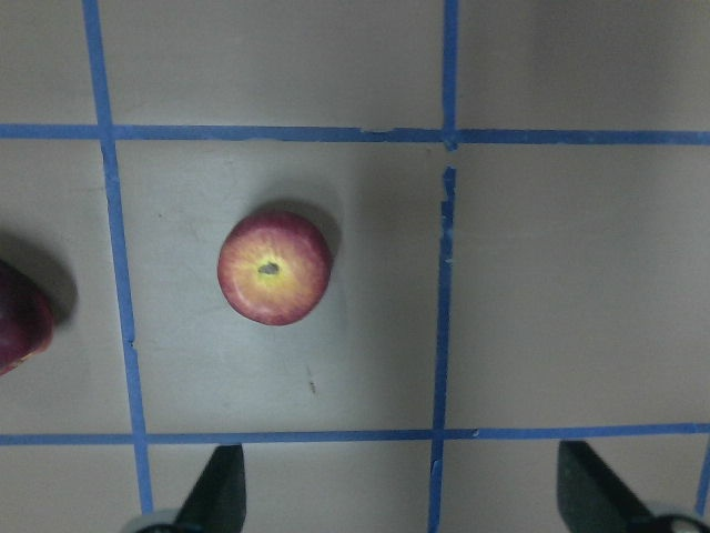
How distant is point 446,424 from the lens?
42.3 cm

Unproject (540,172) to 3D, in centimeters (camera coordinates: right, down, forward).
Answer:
(13.3, -7.0, 37.5)

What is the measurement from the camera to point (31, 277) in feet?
1.234

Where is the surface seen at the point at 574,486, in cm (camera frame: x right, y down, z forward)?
(5.6, 5.7, 13.4)

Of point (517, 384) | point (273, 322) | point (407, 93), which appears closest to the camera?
point (273, 322)

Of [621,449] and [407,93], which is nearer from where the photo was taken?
[407,93]

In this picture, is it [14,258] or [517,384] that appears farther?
[517,384]

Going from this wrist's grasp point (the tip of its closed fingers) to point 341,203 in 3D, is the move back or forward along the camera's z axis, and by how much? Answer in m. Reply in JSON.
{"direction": "forward", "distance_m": 0.214}

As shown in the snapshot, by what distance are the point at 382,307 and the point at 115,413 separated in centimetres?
22.7

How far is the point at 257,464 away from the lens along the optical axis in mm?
424

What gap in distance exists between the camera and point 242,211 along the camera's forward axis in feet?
1.221

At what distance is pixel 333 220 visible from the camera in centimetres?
37.7

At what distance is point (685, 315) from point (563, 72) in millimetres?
216

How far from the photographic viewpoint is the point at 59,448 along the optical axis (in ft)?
1.349

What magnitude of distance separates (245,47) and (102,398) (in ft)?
0.935

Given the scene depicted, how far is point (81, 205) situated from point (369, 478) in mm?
309

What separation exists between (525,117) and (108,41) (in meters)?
0.288

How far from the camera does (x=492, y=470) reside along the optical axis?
0.436m

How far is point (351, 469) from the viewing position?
0.429 m

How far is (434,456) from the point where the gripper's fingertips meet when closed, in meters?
0.293

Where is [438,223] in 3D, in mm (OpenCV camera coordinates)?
(60, -33, 381)

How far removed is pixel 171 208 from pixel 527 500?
0.380 metres

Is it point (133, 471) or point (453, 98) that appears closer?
point (453, 98)

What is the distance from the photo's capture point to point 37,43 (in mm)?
338

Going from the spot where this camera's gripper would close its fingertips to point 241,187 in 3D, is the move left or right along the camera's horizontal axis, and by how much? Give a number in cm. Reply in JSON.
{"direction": "left", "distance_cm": 9.6}

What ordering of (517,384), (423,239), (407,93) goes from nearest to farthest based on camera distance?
1. (407,93)
2. (423,239)
3. (517,384)

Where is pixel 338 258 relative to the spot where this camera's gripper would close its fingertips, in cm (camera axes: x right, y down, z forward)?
(-2.7, -6.5, 22.4)
